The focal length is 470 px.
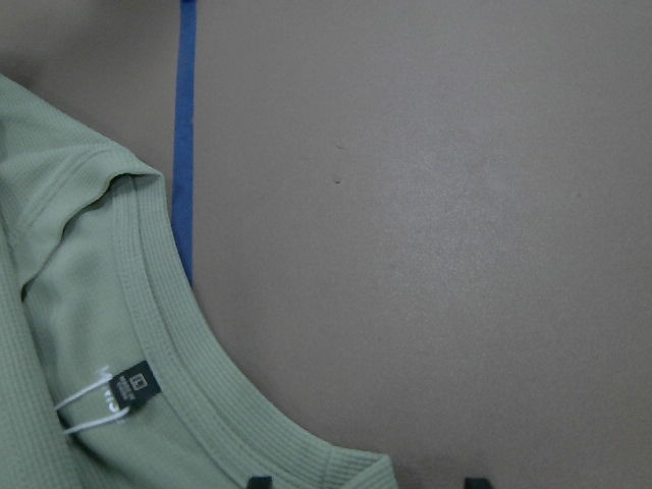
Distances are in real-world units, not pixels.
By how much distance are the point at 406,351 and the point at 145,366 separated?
102 millimetres

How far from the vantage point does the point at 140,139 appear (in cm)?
24.6

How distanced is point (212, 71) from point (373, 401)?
20.1 cm

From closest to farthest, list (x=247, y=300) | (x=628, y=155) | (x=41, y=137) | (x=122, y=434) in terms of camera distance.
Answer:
(x=122, y=434), (x=247, y=300), (x=628, y=155), (x=41, y=137)

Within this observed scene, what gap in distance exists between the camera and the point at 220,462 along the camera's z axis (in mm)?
165

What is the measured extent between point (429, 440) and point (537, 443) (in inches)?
1.45

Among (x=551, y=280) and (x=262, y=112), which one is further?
(x=262, y=112)

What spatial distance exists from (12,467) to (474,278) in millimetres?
189

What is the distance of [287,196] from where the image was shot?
0.222 metres

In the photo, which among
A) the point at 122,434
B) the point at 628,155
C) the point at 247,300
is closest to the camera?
the point at 122,434

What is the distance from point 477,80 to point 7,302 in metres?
0.247

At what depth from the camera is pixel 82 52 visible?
28.5 centimetres

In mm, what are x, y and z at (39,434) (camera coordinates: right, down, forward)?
(-107, 71, 174)

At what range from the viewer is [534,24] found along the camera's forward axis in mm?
269

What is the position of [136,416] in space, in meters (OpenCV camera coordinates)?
(-0.071, 0.065, 0.176)

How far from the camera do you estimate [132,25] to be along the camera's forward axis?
294 mm

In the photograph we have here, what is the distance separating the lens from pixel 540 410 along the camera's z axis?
167 mm

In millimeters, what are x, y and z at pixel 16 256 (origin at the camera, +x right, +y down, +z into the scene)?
(-142, 6, 215)

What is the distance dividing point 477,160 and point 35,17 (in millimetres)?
295

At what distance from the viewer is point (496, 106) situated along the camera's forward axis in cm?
24.0

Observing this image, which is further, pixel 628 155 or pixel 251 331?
pixel 628 155

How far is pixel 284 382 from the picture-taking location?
0.586ft

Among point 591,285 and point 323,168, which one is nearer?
point 591,285
